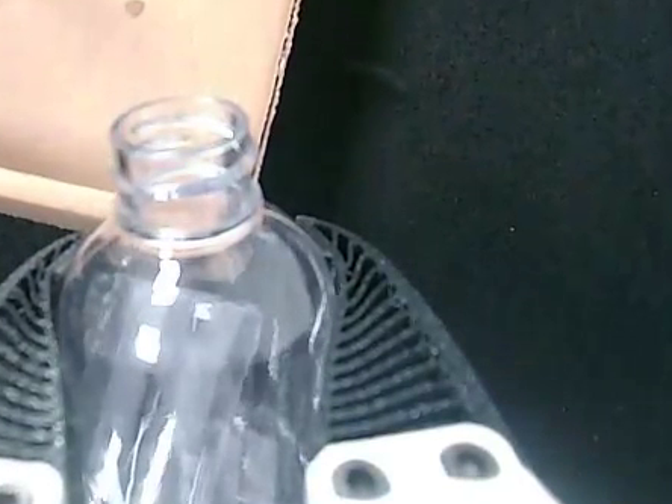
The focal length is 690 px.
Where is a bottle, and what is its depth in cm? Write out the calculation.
Pixel: (196, 314)
Opposite edges: (59, 311), (330, 311)
Apparent span = 330 - 59 = 271 px
True span ≈ 4.2 cm
Depth = focal length * true span / apparent span = 690 * 4.2 / 271 = 10.7 cm
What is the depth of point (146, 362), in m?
0.100
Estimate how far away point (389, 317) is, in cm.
10.3
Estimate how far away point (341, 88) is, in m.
0.217
